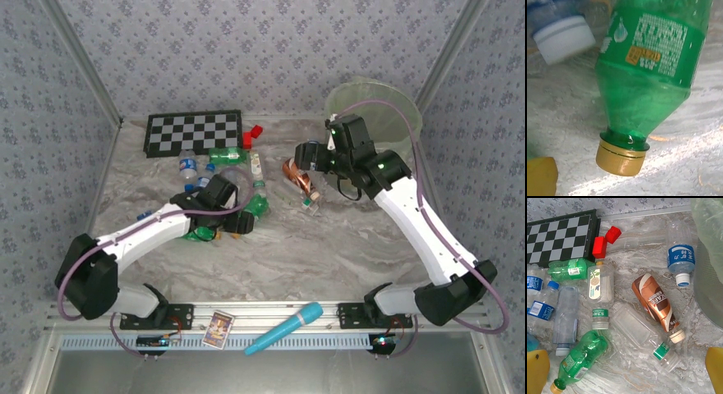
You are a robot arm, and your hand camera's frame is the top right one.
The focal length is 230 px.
pointing at the green bottle located at (659,53): required horizontal and vertical move
(Unit: centimetres) Answer: 0.3 cm right and 3.4 cm up.
how much further forward from the jaw tips to the green bottle located at (659,53)
(Unit: centimetres) Answer: Approx. 4.4 cm.
